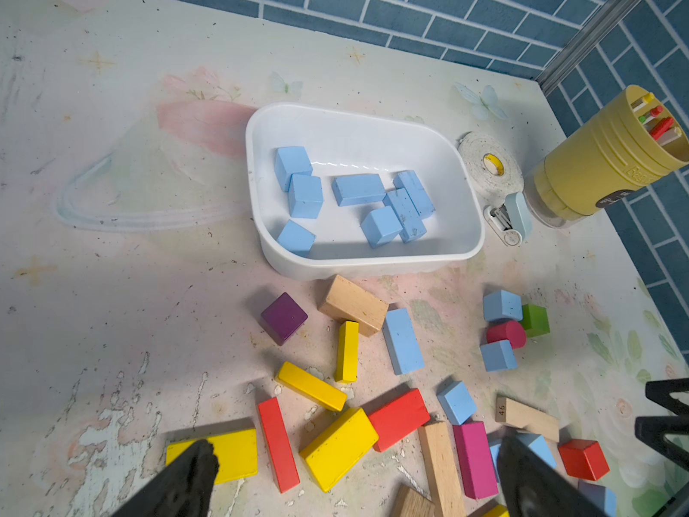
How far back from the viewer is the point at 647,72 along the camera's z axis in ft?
1.783

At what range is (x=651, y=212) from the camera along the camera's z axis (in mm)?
545

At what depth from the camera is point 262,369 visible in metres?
0.251

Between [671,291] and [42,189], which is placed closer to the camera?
[42,189]

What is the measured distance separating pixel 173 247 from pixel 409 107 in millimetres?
390

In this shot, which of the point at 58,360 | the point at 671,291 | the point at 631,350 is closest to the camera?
the point at 58,360

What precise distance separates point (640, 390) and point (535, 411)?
0.241 metres

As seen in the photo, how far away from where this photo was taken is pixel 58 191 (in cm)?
26.0

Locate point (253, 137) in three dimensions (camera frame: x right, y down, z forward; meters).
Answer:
(-0.081, -0.100, 0.269)

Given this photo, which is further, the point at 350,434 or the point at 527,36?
the point at 527,36

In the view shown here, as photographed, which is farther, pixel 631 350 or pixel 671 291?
pixel 671 291

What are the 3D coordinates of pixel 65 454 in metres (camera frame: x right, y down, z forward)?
(-0.187, 0.124, 0.194)

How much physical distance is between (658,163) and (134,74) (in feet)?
1.980

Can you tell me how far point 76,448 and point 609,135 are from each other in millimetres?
599

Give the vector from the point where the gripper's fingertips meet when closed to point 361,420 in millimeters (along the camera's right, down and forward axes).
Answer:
(11, 70, 142)

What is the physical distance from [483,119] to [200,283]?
528 millimetres

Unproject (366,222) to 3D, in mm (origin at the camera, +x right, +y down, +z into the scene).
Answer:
(25, -37, 332)

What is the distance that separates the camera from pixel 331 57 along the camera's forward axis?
0.451 metres

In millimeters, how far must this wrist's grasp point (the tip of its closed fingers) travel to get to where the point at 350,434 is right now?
156

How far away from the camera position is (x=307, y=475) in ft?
0.752

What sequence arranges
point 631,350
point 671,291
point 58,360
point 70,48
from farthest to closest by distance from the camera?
point 671,291, point 631,350, point 70,48, point 58,360

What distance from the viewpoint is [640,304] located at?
0.478 metres

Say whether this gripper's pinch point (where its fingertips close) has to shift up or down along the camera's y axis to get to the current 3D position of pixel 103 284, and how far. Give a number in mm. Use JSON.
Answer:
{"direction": "up", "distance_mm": 36}

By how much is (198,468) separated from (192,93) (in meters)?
0.371

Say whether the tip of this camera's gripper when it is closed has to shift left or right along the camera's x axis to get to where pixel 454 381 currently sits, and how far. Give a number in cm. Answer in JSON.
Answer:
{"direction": "right", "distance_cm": 11.8}

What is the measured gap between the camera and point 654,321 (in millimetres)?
473

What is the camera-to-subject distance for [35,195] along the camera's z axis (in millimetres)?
253
